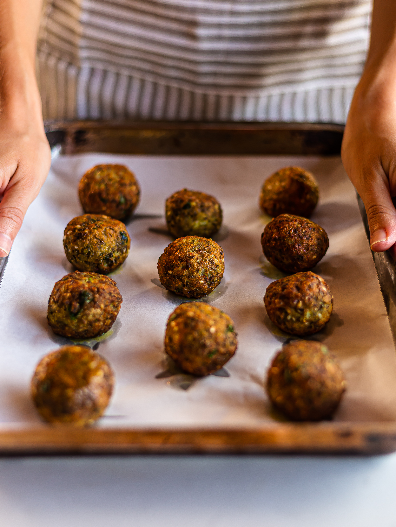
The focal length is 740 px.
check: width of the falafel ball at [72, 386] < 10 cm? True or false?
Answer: true
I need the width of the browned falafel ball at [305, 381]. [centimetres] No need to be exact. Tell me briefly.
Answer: It measures about 4 cm.
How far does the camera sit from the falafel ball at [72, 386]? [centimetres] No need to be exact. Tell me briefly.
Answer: Depth: 38 cm.
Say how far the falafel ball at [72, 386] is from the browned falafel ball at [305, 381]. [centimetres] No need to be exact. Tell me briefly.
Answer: My estimate is 12 cm.
